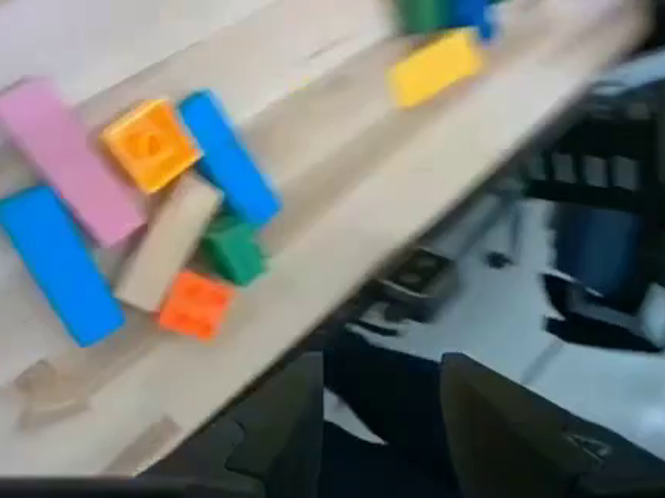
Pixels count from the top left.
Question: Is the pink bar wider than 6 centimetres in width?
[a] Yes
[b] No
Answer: [b]

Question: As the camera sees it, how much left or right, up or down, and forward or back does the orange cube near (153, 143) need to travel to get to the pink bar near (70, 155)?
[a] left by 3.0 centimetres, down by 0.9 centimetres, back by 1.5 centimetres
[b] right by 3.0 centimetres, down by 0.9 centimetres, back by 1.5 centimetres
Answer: [a]

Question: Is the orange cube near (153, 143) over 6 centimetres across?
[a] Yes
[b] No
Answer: [b]

